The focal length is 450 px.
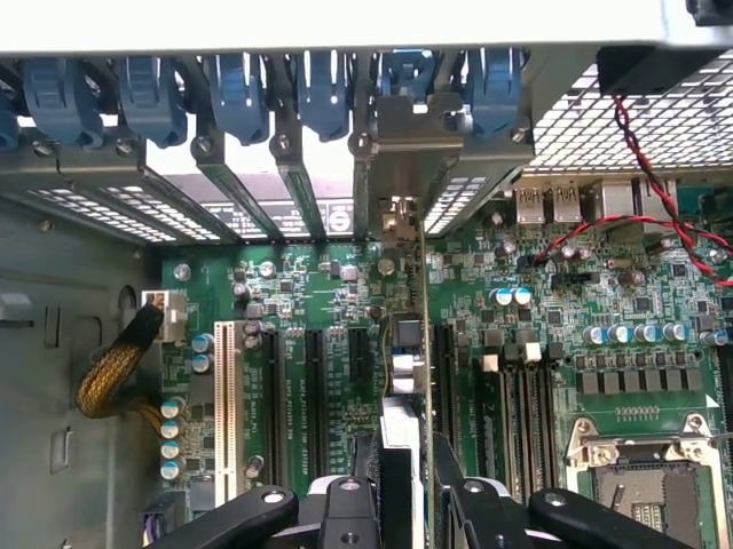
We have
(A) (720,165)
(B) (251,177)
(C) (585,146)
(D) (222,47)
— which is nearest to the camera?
(D) (222,47)

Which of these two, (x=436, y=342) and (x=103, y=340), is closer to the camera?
(x=103, y=340)

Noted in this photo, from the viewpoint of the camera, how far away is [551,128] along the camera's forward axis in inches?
5.93

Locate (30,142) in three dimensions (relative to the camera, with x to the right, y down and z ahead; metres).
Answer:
(-0.085, -0.035, 0.113)

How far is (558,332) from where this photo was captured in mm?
224

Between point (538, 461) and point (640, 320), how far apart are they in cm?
8.7

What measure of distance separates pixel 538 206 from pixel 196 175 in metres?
0.157

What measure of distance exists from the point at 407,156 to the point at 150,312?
118mm

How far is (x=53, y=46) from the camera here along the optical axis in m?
0.075

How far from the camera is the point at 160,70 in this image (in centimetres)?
10.1

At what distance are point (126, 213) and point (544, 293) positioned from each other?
0.189 metres

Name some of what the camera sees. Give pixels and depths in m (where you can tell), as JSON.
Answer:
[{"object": "gpu", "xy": [403, 356]}, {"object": "blue latches", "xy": [235, 93], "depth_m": 0.101}]

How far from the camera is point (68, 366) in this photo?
0.527 feet

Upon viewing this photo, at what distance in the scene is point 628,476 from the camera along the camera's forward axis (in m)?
0.216

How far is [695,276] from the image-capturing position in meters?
0.228

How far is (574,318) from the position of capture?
0.225m

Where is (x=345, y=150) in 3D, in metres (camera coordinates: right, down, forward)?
(-0.005, -0.035, 0.121)

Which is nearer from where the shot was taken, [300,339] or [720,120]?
[720,120]
